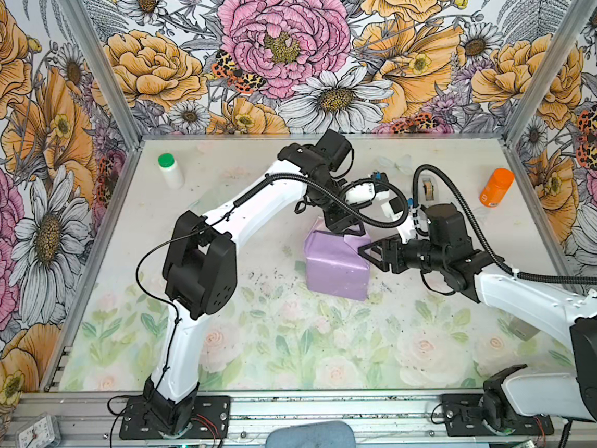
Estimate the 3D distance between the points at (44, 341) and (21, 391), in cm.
9.8
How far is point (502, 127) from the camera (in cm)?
127.6
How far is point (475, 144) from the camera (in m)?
1.256
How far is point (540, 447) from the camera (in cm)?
70.9
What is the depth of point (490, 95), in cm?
118.0
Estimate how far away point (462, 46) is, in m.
1.058
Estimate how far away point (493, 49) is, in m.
1.061
